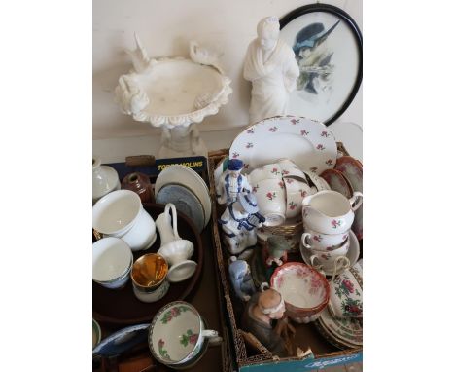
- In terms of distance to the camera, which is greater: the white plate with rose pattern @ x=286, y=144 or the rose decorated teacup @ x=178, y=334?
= white plate with rose pattern
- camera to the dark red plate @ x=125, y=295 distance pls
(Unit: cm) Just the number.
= 90.6
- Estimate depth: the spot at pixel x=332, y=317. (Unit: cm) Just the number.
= 86.1
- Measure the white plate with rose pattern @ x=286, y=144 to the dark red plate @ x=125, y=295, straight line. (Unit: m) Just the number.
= 0.444
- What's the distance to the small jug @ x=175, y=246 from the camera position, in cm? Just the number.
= 90.2
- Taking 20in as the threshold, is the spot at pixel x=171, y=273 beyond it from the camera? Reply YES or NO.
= YES
